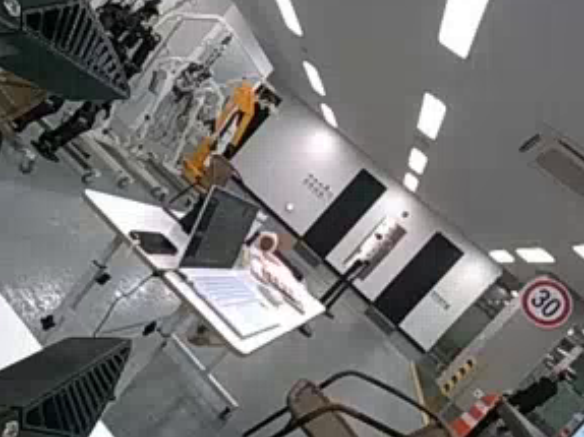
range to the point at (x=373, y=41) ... 463.0 centimetres
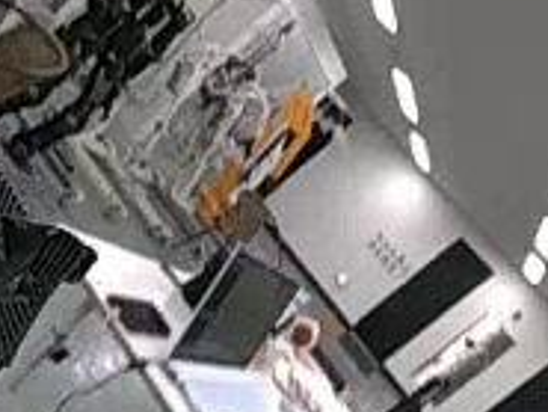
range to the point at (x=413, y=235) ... 888.1 centimetres
